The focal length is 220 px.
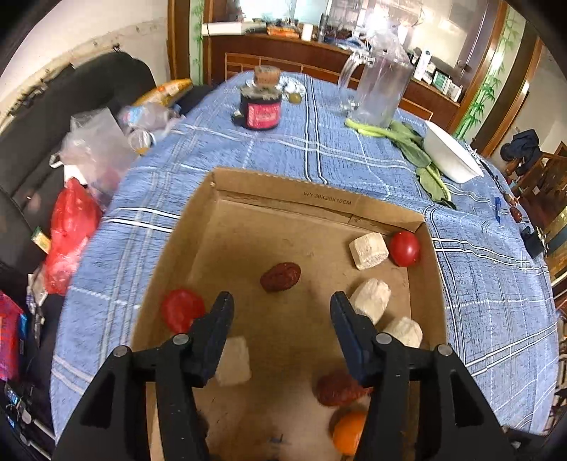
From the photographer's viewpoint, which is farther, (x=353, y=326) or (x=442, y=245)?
(x=442, y=245)

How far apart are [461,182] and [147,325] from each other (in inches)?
18.97

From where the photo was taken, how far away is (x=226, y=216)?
19.1 centimetres

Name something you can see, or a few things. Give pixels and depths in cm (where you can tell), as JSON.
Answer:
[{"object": "shallow cardboard tray", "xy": [283, 188], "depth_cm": 17.9}, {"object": "red date", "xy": [280, 277], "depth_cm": 15.1}, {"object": "white dish", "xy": [452, 156], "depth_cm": 25.5}, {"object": "glass jug", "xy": [381, 89]}, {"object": "dark jar", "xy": [260, 108], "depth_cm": 24.7}]

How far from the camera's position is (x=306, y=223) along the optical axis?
19.8 centimetres

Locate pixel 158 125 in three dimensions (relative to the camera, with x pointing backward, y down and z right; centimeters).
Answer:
(-62.9, -42.0, -45.8)

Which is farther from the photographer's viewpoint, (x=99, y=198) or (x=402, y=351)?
(x=99, y=198)

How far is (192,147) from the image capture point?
22.7cm

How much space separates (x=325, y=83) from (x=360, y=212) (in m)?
0.430

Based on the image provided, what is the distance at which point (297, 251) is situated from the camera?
0.595ft

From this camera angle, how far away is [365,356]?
0.067 meters

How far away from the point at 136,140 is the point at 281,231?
0.715m

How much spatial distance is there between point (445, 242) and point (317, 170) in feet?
0.612

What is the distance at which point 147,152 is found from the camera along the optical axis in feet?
0.712

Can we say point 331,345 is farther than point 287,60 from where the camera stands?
No

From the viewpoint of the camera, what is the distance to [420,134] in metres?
0.369

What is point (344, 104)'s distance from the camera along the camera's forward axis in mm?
305

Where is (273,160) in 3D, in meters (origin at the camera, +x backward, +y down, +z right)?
(-0.240, -0.090, -0.010)
